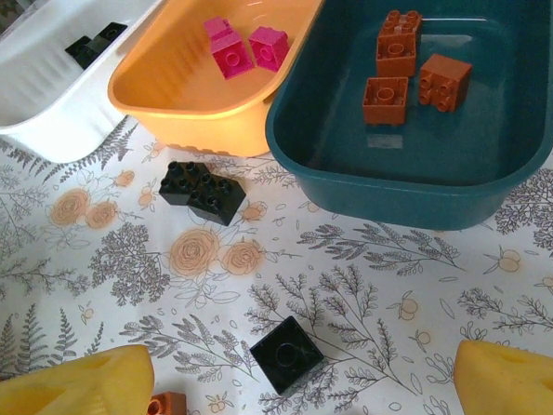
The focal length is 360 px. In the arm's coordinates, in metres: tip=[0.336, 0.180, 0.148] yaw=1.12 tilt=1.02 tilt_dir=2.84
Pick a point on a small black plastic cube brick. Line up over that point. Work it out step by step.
Small black plastic cube brick: pixel (289, 358)
Going straight down, the gripper lands at: (356, 408)
Offset right in the picture ≈ -0.032 m
Offset up in the picture ≈ 0.025 m
Picture right, in the arm's axes = (cos(yaw), sin(yaw)) = (cos(1.12), sin(1.12)) = (0.436, 0.900)
Picture up, in the arm's axes = (-sin(yaw), cos(yaw)) = (-0.900, 0.436)
Move = offset right × picture right + offset up × picture up = -0.032 × (0.436, 0.900) + 0.025 × (-0.900, 0.436) = (-0.036, -0.018) m
Target = tip + move = (0.336, 0.180) + (-0.036, -0.018) = (0.300, 0.162) m
Length of the move = √((-0.036)² + (-0.018)²) = 0.040 m
Already lined up (within 0.02 m)? 0.040 ≥ 0.02, so no
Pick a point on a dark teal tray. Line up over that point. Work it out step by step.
Dark teal tray: pixel (440, 171)
Going straight down, the gripper lands at: (356, 408)
Offset right in the picture ≈ 0.075 m
Offset up in the picture ≈ 0.150 m
Picture right, in the arm's axes = (cos(yaw), sin(yaw)) = (cos(1.12), sin(1.12)) = (0.436, 0.900)
Picture up, in the arm's axes = (-sin(yaw), cos(yaw)) = (-0.900, 0.436)
Move = offset right × picture right + offset up × picture up = 0.075 × (0.436, 0.900) + 0.150 × (-0.900, 0.436) = (-0.102, 0.133) m
Target = tip + move = (0.336, 0.180) + (-0.102, 0.133) = (0.234, 0.313) m
Length of the move = √((-0.102)² + 0.133²) = 0.168 m
Already lined up (within 0.02 m)? 0.168 ≥ 0.02, so no
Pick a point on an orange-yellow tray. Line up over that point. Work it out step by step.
Orange-yellow tray: pixel (169, 84)
Going straight down, the gripper lands at: (356, 408)
Offset right in the picture ≈ -0.151 m
Offset up in the picture ≈ 0.286 m
Picture right, in the arm's axes = (cos(yaw), sin(yaw)) = (cos(1.12), sin(1.12)) = (0.436, 0.900)
Picture up, in the arm's axes = (-sin(yaw), cos(yaw)) = (-0.900, 0.436)
Move = offset right × picture right + offset up × picture up = -0.151 × (0.436, 0.900) + 0.286 × (-0.900, 0.436) = (-0.323, -0.011) m
Target = tip + move = (0.336, 0.180) + (-0.323, -0.011) = (0.013, 0.169) m
Length of the move = √((-0.323)² + (-0.011)²) = 0.323 m
Already lined up (within 0.02 m)? 0.323 ≥ 0.02, so no
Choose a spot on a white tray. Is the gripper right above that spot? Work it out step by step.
White tray: pixel (58, 113)
Going straight down, the gripper lands at: (356, 408)
Offset right in the picture ≈ -0.223 m
Offset up in the picture ≈ 0.224 m
Picture right, in the arm's axes = (cos(yaw), sin(yaw)) = (cos(1.12), sin(1.12)) = (0.436, 0.900)
Picture up, in the arm's axes = (-sin(yaw), cos(yaw)) = (-0.900, 0.436)
Move = offset right × picture right + offset up × picture up = -0.223 × (0.436, 0.900) + 0.224 × (-0.900, 0.436) = (-0.299, -0.103) m
Target = tip + move = (0.336, 0.180) + (-0.299, -0.103) = (0.037, 0.077) m
Length of the move = √((-0.299)² + (-0.103)²) = 0.316 m
Lined up (within 0.02 m)? 0.316 ≥ 0.02, so no
